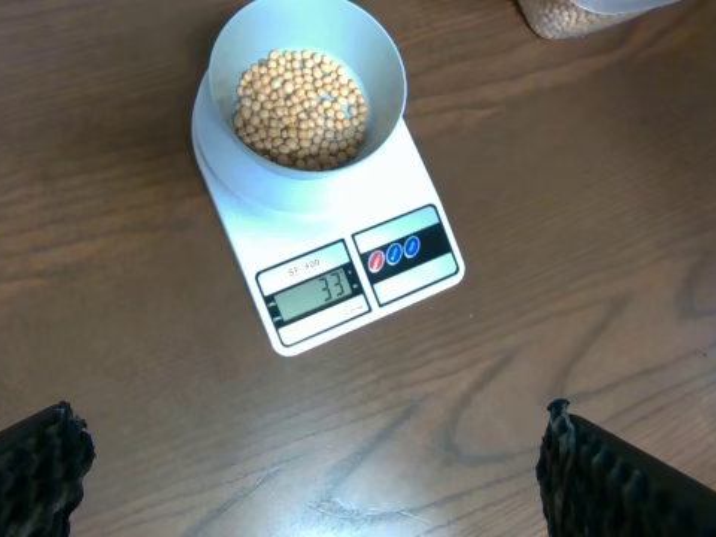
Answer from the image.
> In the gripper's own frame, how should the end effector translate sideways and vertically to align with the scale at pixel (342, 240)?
0.6 inches right / 2.4 inches down
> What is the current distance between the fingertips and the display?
about 9.5 inches
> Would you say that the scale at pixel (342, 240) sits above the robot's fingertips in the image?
yes
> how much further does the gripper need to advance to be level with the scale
about 9.7 inches
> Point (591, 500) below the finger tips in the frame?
yes
